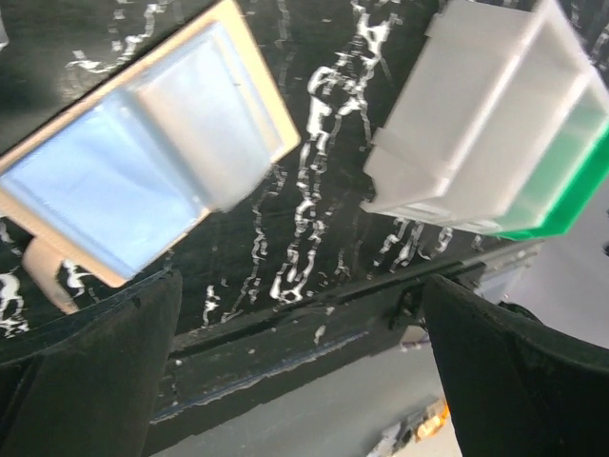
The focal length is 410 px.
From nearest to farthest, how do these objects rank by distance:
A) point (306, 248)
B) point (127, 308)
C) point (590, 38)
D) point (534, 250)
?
1. point (127, 308)
2. point (306, 248)
3. point (590, 38)
4. point (534, 250)

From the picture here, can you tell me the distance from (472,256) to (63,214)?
0.542m

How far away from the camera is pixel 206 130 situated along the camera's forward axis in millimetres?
234

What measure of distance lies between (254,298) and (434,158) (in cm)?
18.9

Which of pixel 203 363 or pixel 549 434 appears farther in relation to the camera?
pixel 203 363

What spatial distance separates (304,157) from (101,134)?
143mm

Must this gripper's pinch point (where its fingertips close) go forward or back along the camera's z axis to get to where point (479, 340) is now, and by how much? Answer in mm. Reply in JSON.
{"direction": "back", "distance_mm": 47}

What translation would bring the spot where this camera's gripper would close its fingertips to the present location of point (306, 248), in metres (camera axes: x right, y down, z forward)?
(0.004, -0.002, 0.218)

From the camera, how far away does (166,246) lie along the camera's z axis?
0.267 metres

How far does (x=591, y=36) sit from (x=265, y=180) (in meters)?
0.444

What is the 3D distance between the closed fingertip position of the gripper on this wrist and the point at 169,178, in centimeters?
13.2

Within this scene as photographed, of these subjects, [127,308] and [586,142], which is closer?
[127,308]

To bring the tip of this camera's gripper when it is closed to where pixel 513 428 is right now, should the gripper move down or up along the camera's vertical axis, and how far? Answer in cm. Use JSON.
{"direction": "down", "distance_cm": 2.3}

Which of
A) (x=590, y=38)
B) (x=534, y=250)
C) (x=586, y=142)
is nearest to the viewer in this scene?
(x=586, y=142)

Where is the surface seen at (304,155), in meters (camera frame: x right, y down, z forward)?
(0.000, -0.054, 0.308)

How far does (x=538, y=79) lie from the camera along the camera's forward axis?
13.58 inches

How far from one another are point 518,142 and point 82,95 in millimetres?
336

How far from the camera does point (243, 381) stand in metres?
0.422

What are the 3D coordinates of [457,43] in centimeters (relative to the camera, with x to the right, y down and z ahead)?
(11.0, -13.4, 29.6)

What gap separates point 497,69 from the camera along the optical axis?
270 mm

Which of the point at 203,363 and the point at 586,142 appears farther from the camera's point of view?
the point at 586,142

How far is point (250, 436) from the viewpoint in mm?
492

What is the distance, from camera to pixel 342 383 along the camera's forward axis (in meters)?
0.563

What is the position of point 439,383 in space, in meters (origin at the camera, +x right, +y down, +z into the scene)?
(0.284, 0.327, 0.861)

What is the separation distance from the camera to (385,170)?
13.08 inches

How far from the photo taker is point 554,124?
0.349 meters
